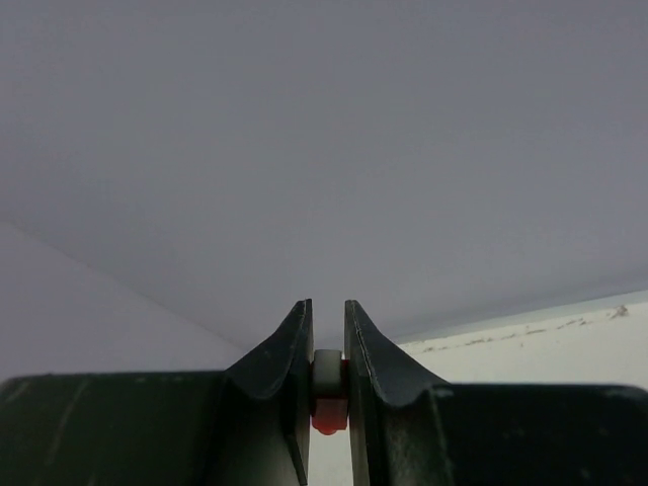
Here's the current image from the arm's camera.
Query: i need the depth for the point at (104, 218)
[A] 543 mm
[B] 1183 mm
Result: [A]
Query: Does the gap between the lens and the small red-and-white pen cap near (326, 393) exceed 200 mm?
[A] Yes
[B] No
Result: [B]
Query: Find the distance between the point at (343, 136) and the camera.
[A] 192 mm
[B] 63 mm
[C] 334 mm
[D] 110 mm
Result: [C]
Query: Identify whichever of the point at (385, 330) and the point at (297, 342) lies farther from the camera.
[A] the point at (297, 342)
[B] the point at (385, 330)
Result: [B]
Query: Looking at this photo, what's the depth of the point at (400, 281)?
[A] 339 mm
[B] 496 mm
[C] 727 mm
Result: [B]
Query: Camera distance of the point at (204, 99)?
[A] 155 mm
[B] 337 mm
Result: [B]
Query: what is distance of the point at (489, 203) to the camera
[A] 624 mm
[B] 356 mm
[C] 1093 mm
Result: [B]
